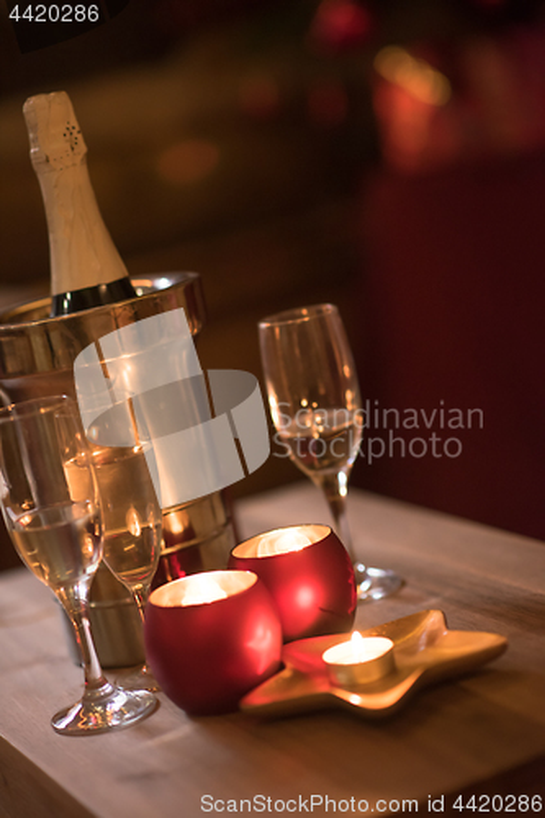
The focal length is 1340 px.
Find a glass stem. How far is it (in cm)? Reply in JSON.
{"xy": [84, 635], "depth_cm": 82.3}
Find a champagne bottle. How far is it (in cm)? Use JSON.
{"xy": [72, 211], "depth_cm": 91.6}
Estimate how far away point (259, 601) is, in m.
0.793
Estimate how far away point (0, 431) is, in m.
0.789
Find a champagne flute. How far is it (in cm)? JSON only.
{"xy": [318, 413], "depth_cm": 94.2}
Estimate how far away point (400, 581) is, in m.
0.974
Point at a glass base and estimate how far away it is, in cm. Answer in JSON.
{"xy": [103, 710], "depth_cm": 82.8}
